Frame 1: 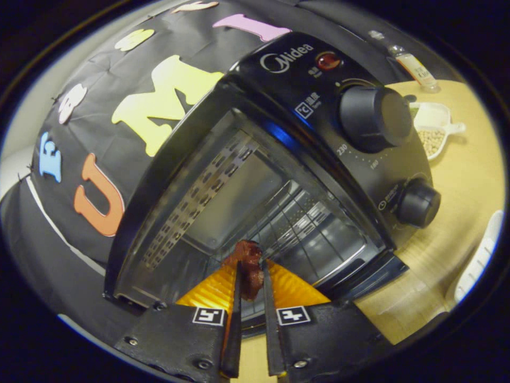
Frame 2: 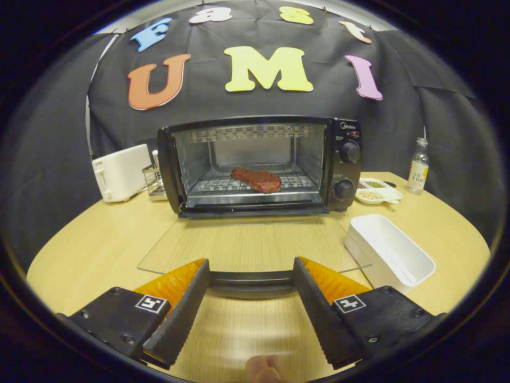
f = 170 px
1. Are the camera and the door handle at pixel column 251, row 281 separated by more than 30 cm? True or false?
false
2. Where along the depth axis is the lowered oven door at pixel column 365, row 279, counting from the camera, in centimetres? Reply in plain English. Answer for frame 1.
The lowered oven door at pixel column 365, row 279 is at a depth of 9.5 cm.
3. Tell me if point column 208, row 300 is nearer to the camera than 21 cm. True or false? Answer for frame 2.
true
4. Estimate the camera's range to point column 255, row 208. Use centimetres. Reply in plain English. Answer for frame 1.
The depth of point column 255, row 208 is 31.4 cm.
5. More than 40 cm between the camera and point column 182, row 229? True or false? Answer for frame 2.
false
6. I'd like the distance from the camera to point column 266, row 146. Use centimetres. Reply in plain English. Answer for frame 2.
The range from the camera to point column 266, row 146 is 47.3 cm.
